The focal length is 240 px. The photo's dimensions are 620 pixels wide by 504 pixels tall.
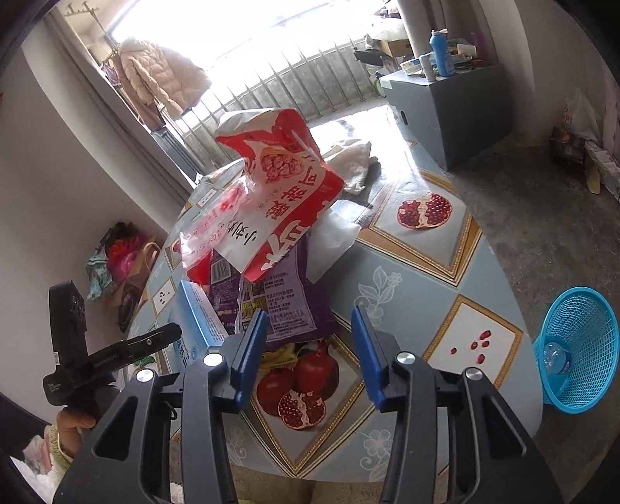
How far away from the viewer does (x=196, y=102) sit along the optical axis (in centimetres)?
154.5

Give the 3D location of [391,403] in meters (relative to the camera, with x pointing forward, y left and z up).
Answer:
(0.064, -0.027, -0.048)

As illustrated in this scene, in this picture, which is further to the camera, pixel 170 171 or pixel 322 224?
pixel 170 171

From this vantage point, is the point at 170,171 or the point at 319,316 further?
the point at 170,171

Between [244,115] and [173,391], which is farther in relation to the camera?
[244,115]

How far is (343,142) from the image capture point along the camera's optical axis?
33.5 cm

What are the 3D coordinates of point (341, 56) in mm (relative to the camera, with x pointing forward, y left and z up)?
(1541, -302, 1778)

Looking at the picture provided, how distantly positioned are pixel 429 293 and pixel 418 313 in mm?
19

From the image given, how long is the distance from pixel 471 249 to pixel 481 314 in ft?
0.21

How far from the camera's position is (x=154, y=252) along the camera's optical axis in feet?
3.62

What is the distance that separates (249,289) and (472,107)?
3.546 feet

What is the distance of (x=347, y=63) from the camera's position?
5.244ft

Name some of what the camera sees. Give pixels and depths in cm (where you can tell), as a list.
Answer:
- blue box (197, 318): 22.3 cm
- grey cabinet (449, 96): 62.5 cm
- white cloth (352, 163): 30.4 cm
- blue waste basket (577, 349)
- red-and-white bag (282, 186): 25.5 cm
- purple packet (279, 294): 19.4 cm

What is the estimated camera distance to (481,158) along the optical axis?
0.81m

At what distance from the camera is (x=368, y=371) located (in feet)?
0.27

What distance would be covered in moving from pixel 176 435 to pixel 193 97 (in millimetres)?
2113

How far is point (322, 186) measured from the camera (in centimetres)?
23.5

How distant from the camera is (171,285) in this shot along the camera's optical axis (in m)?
0.40
